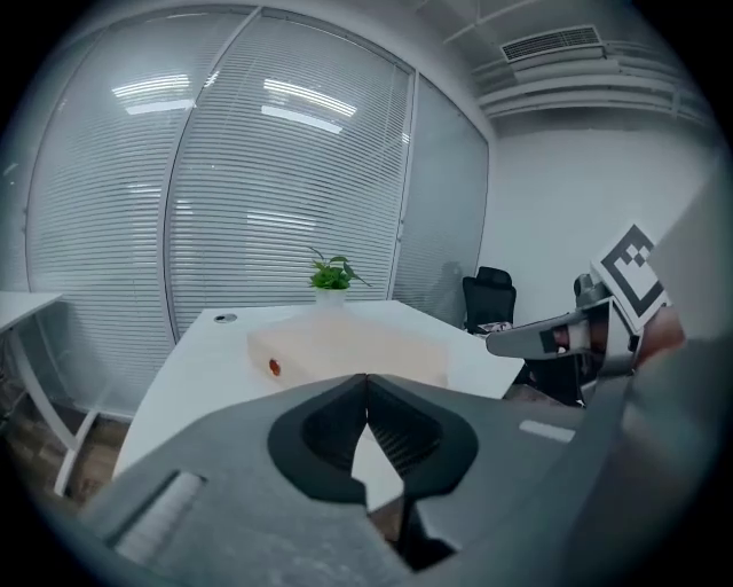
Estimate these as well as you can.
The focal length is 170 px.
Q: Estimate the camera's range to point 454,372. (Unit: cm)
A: 33.8 cm
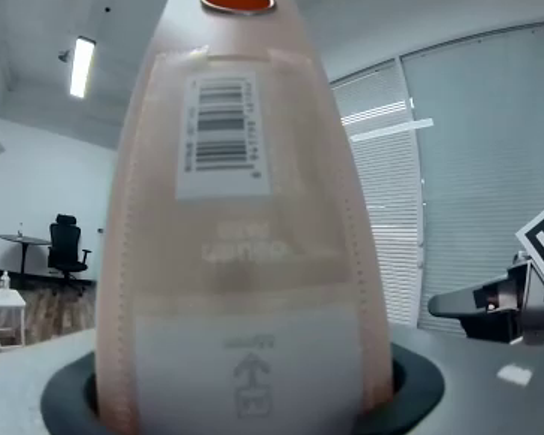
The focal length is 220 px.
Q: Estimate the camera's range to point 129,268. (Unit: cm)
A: 7.0 cm
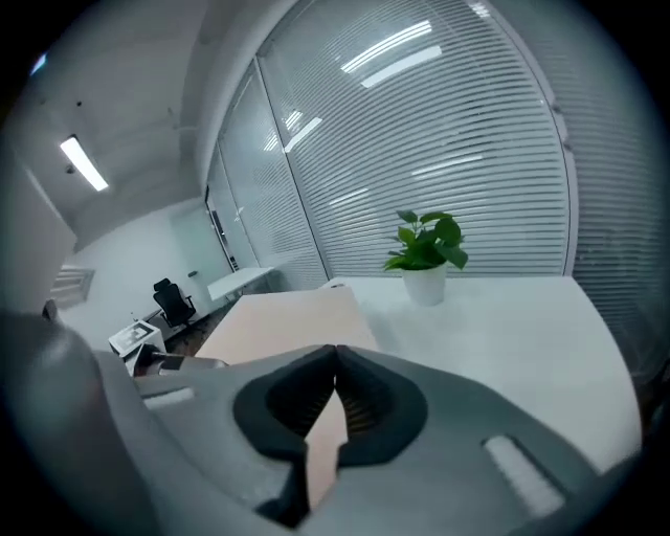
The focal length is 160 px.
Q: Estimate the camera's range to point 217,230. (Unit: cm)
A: 285.4 cm
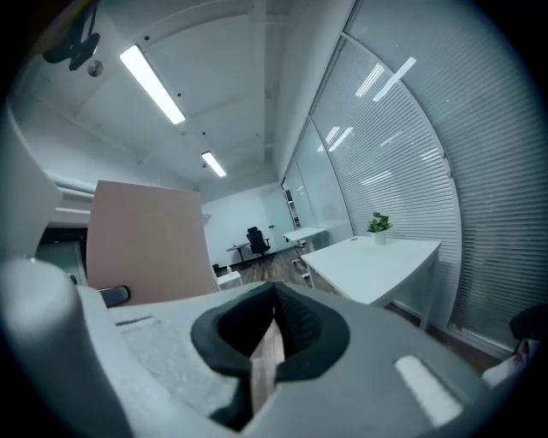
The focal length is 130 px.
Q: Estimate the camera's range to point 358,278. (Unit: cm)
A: 49.7 cm
